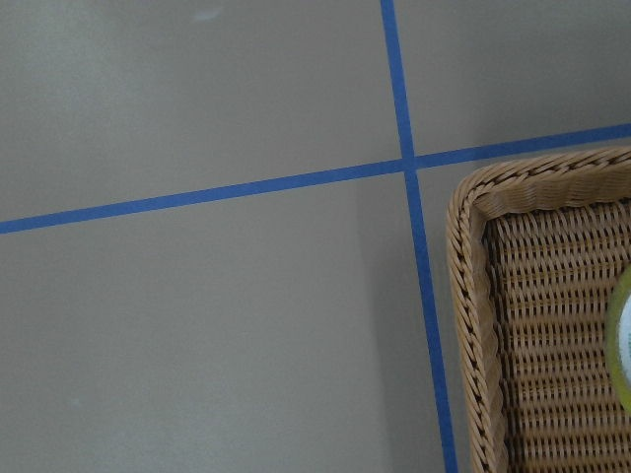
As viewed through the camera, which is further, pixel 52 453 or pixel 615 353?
pixel 52 453

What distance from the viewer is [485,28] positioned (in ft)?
1.159

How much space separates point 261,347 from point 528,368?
8.12 inches

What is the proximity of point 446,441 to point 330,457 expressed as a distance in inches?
3.68

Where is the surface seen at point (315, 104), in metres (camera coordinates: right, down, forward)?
(0.000, -0.107, 0.366)

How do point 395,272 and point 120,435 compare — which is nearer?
point 395,272

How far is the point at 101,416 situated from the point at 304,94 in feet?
1.050

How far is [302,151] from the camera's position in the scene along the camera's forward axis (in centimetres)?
36.9

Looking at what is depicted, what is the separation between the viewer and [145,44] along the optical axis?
37.6 cm

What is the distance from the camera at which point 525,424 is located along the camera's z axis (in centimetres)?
34.4

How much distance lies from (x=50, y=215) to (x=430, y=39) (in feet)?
1.128

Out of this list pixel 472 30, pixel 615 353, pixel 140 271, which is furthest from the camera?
pixel 140 271

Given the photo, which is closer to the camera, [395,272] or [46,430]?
[395,272]

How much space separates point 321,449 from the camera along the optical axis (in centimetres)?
37.3

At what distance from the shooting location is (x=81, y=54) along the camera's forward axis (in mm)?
381

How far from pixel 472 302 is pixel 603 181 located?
4.82 inches

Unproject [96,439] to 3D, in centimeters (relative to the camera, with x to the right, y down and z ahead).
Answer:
(-18.8, 17.2, 39.1)

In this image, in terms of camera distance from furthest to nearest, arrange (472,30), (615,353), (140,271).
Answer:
(140,271) > (472,30) > (615,353)

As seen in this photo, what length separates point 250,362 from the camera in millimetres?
377

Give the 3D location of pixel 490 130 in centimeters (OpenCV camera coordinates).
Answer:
(13.6, -8.4, 35.6)

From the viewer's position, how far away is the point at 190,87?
37.4 cm

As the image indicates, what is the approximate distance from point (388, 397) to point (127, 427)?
22.2 cm

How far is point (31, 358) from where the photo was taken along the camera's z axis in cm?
39.4
